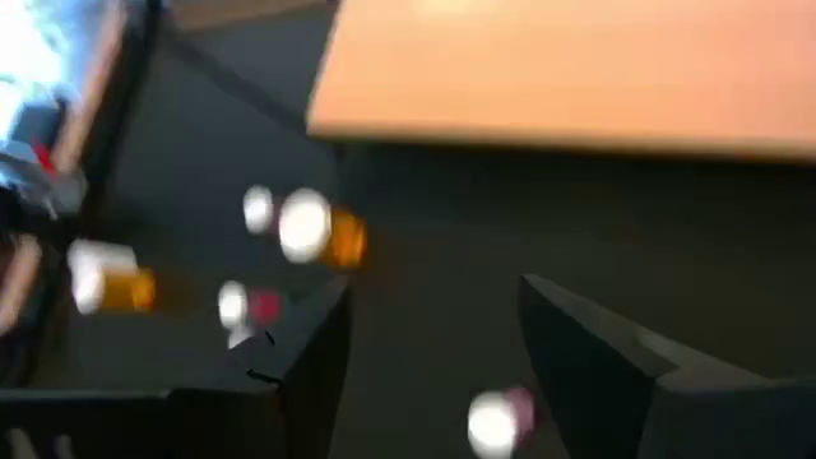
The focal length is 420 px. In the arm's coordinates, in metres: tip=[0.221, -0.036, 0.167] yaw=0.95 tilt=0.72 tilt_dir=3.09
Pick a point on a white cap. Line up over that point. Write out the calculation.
White cap: at (304, 227)
Where the gripper would land: (539, 315)
Offset right in the image: about -0.119 m
Offset up in the image: about 0.049 m
Image right, in the arm's axes = (cos(yaw), sin(yaw)) = (cos(0.95), sin(0.95)) = (0.582, 0.813)
Image up, in the arm's axes = (-sin(yaw), cos(yaw)) = (-0.813, 0.582)
Move = offset right * image right + offset up * image up = -0.119 * (0.582, 0.813) + 0.049 * (-0.813, 0.582) = (-0.109, -0.068) m
New position = tip + move = (0.221, -0.036) + (-0.109, -0.068) = (0.112, -0.104) m
Distance to move = sqrt((-0.109)^2 + (-0.068)^2) = 0.128 m
Lined up before moving (within 0.02 m)? 0.128 >= 0.02, so no
